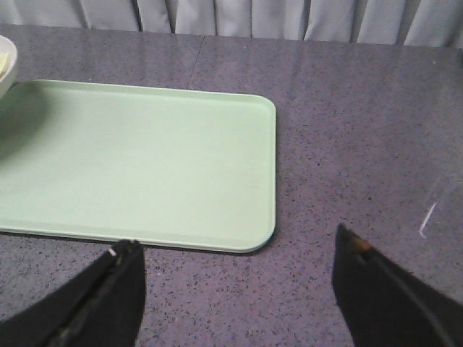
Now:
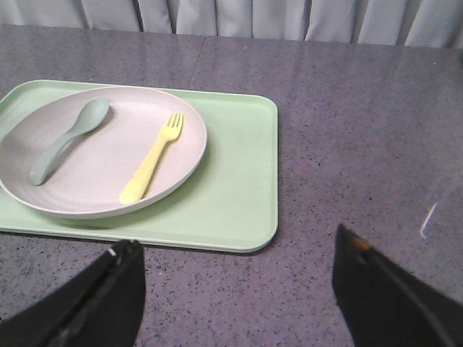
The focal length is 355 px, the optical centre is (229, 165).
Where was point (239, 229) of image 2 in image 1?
[238, 229]
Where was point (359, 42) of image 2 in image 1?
[359, 41]
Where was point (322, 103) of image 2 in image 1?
[321, 103]
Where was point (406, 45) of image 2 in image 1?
[405, 44]
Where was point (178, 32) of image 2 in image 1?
[177, 32]
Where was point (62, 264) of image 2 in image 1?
[61, 264]
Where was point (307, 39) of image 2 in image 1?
[306, 39]
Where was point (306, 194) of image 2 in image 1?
[305, 194]
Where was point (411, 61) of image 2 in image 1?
[411, 60]
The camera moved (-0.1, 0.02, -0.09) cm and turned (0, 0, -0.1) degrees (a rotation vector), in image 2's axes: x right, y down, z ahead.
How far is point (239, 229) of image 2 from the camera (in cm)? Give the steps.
In image 1: (238, 229)
Lens distortion: small
With the camera's turn undone = (238, 229) rotated by (0, 0, 0.1) degrees = (238, 229)
Shift in x = 238 - 239 = -1 px, too small to triangulate
Depth ~ 34.5 cm
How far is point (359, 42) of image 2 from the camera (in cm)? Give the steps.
In image 1: (359, 41)
Lens distortion: small
With the camera's turn undone = (359, 41) rotated by (0, 0, 0.1) degrees = (359, 41)
Shift in y = 41 - 42 = -1 px, too small to triangulate
Depth ~ 67.7 cm
